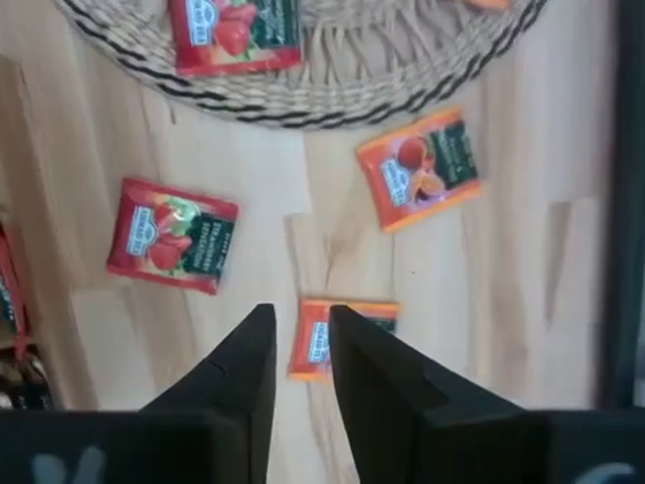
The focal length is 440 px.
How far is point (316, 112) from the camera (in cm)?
28.0
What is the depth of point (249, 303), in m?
0.31
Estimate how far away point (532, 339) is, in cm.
35.2
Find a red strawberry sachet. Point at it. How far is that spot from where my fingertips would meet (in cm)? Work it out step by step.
Where the fingertips would meet: pixel (307, 320), depth: about 10.9 cm
Red strawberry sachet: pixel (174, 222), depth: about 28.5 cm
Forward = object depth - fingertip depth = 28.5 - 10.9 = 17.6 cm
Right of the fingertips: about -6.9 cm
Down from the fingertips: about -3.4 cm
Straight-line distance = sqrt(forward^2 + right^2 + down^2) = sqrt(17.6^2 + (-6.9)^2 + (-3.4)^2) = 19.2 cm
